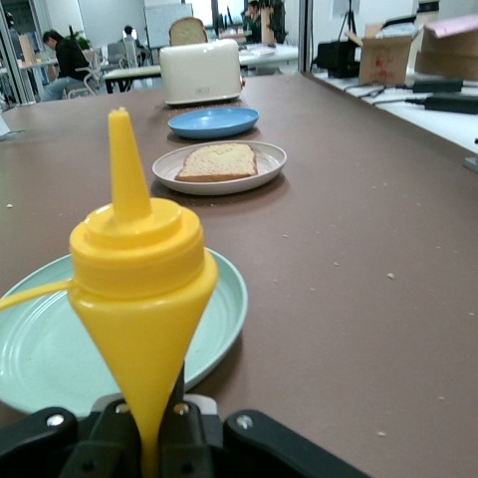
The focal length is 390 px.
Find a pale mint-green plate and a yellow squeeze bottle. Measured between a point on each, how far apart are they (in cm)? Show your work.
Pale mint-green plate: at (38, 358), depth ≈ 27.7 cm
Yellow squeeze bottle: at (145, 273), depth ≈ 9.4 cm
Difference across the image ≈ 12.5 cm
Depth difference = 27.7 − 9.4 = 18.3 cm
Total distance = √(difference across the image² + depth difference²) = √(12.5² + 18.3²) = 22.2 cm
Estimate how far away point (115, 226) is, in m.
0.097
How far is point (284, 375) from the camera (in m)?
0.247
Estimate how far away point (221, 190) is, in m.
0.500
